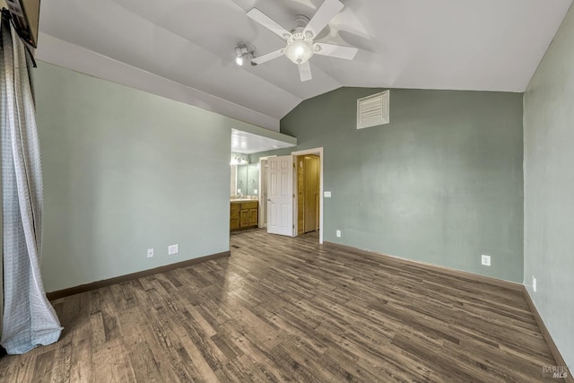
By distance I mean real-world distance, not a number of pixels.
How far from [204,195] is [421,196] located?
3504mm

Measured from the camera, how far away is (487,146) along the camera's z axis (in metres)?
2.70

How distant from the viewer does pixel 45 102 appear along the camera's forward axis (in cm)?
209

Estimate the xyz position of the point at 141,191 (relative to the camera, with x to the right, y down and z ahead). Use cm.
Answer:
(-193, 0, 267)

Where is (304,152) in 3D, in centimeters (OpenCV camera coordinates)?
(42, -95, 487)

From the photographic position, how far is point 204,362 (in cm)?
140

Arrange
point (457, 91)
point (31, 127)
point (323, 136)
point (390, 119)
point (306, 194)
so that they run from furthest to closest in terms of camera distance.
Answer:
point (306, 194), point (323, 136), point (390, 119), point (457, 91), point (31, 127)

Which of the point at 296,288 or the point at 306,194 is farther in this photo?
the point at 306,194

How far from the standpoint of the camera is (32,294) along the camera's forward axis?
1.53m

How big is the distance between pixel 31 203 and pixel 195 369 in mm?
1718

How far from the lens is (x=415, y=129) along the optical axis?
3252 millimetres

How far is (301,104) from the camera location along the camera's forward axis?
16.3ft

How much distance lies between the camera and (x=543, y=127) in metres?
1.81

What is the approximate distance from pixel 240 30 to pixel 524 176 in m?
4.01

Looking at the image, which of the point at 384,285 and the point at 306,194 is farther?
the point at 306,194

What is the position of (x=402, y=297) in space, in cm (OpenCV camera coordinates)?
(131, 121, 230)

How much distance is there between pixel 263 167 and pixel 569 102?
5.47m

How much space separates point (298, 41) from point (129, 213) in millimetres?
2830

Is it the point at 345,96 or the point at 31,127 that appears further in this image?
the point at 345,96

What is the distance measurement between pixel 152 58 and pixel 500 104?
498 cm

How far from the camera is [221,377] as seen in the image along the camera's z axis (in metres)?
1.29

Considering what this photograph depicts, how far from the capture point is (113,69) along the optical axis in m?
3.07

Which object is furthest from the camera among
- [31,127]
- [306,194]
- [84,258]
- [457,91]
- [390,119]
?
[306,194]
